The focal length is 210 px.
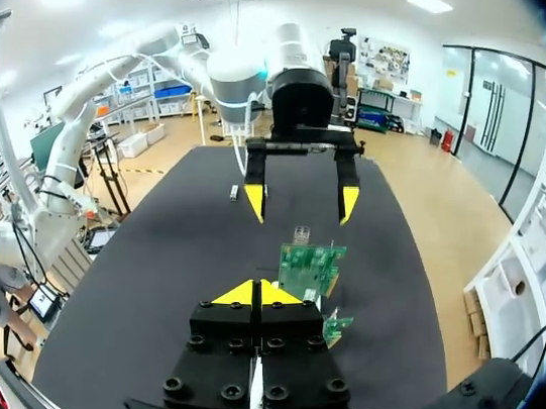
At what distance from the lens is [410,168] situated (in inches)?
91.80

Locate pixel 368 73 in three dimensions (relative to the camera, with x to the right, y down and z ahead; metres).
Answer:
(1.928, -2.595, 3.332)

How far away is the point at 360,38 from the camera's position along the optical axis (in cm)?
294.7

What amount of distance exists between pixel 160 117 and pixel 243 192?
5.038m

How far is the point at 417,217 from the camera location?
1588 millimetres

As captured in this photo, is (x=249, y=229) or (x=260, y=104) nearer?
(x=260, y=104)

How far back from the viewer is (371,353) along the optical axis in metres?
0.226

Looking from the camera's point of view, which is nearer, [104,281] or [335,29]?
[104,281]

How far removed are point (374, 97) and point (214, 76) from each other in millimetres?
4202

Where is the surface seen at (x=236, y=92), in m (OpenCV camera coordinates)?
(-0.064, -0.203, 0.344)

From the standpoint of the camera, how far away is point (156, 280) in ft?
1.039

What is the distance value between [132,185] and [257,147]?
92.60 inches

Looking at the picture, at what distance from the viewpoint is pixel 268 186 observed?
1.818 feet

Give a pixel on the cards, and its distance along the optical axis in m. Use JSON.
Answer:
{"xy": [312, 266], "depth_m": 0.221}

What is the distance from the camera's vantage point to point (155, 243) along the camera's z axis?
384 mm

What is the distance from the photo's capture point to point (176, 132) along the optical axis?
328.4 centimetres

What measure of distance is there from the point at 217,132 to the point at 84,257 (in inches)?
110.26

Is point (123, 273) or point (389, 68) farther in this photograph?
point (389, 68)
